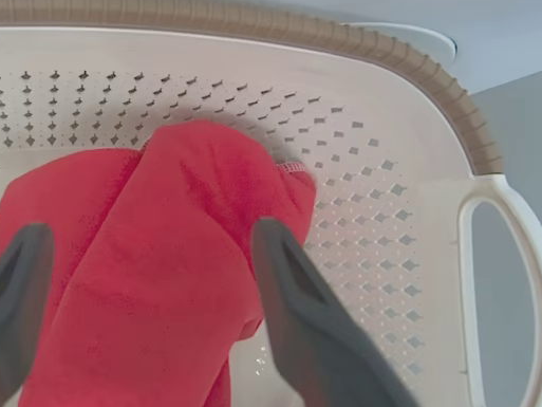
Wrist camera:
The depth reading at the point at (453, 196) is 0.221m.
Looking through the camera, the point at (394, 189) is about 0.240m away.
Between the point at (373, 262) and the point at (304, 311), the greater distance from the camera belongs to the point at (373, 262).
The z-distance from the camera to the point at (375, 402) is 0.067m.
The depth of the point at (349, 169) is 0.250m.
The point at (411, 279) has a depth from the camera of 0.234m.
